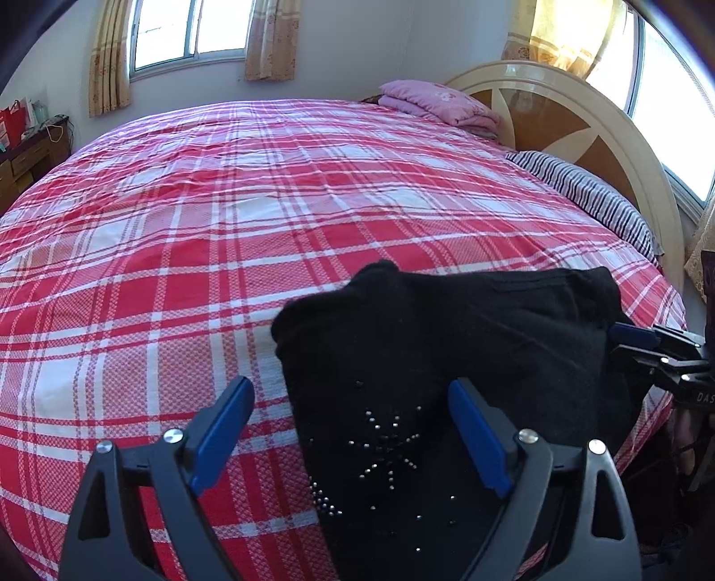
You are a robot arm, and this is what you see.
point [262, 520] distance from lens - 86 millimetres
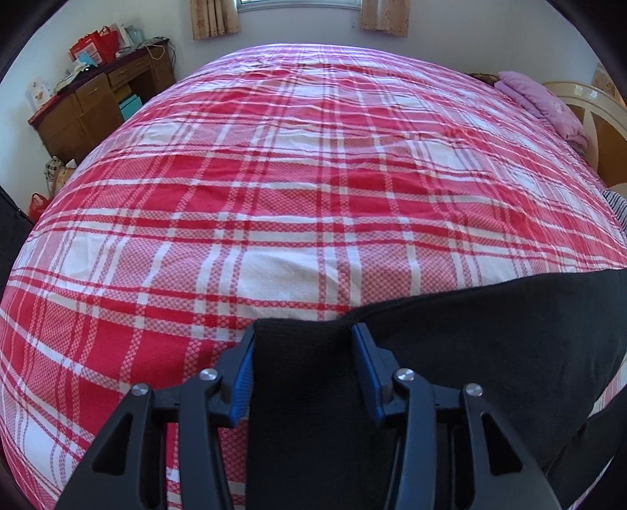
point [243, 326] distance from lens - 114 millimetres
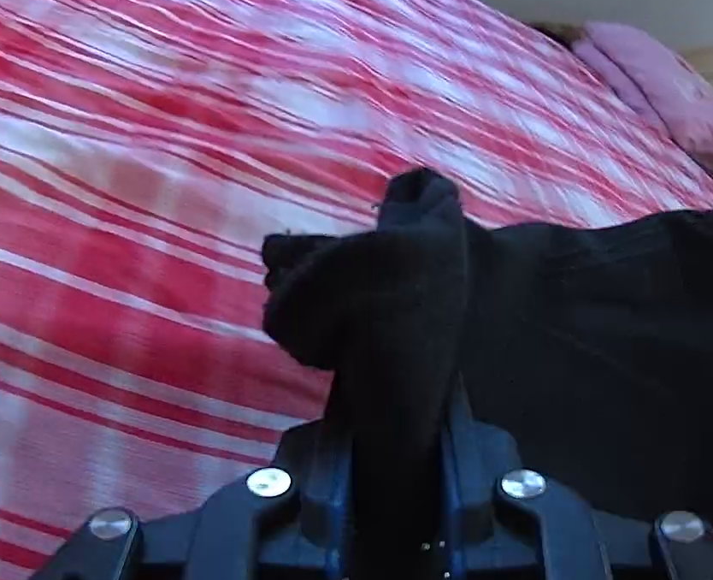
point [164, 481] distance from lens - 172 millimetres
